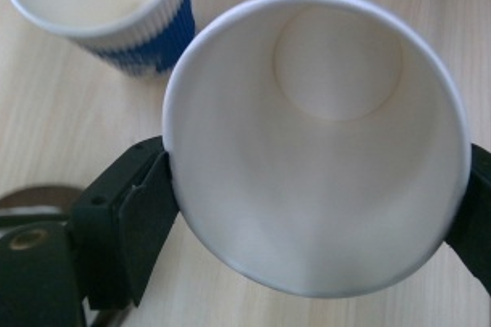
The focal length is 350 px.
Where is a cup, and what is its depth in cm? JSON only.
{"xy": [317, 144], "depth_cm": 13.9}
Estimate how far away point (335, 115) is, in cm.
15.1
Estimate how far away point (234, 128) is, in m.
0.112
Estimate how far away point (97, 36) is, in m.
0.148
